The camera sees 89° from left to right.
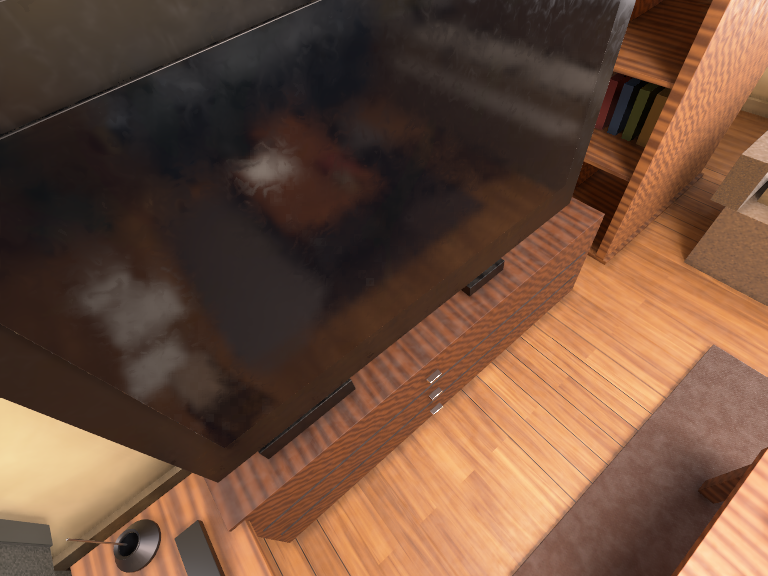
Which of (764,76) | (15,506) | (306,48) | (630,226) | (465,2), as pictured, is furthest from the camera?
(764,76)

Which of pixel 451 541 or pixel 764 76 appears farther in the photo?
pixel 764 76

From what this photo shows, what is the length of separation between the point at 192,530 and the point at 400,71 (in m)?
1.388

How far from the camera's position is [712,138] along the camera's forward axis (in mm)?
2193

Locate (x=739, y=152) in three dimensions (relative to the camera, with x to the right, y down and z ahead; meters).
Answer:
(2.431, -0.927, 2.659)

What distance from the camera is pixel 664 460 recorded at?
1.625 m

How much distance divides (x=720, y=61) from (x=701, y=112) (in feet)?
0.943

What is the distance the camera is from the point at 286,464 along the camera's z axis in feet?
4.219

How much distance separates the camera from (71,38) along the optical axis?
0.419 m

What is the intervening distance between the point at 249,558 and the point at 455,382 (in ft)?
3.435

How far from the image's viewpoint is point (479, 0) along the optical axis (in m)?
0.720

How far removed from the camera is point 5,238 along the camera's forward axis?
47.9 centimetres

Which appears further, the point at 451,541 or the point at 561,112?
the point at 451,541

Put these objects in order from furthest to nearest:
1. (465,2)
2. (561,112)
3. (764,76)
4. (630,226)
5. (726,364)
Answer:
(764,76)
(630,226)
(726,364)
(561,112)
(465,2)

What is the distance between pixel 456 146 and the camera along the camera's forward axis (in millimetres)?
928

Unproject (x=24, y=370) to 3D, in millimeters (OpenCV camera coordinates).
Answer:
(-553, 127, 598)

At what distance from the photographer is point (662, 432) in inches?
66.44

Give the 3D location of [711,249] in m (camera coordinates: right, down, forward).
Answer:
(1.720, -0.202, 2.043)

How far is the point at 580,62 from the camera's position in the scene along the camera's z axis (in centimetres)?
105.1

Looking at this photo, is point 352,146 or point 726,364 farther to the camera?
point 726,364

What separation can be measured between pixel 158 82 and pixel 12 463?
4.849 ft

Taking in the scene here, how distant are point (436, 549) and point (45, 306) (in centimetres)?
160.8

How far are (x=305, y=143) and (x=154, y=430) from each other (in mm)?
700
